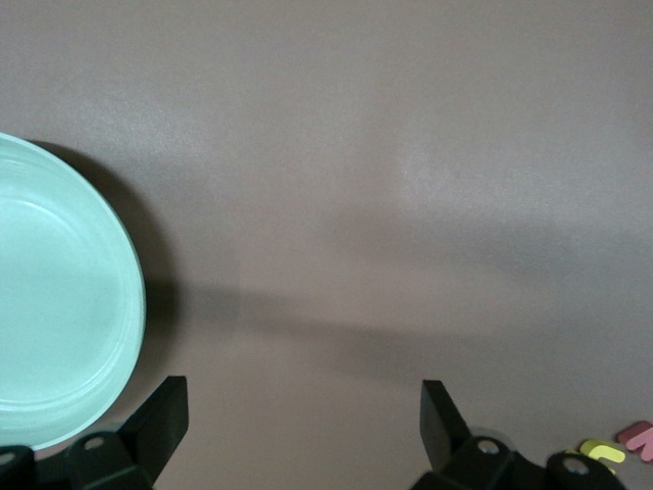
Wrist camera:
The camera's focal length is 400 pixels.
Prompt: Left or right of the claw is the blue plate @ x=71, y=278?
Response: Left.

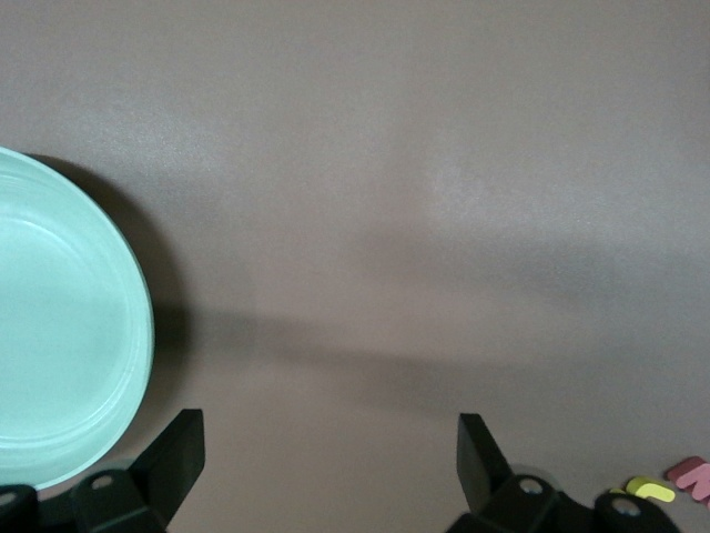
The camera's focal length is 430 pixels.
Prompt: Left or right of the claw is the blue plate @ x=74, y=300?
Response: Left.

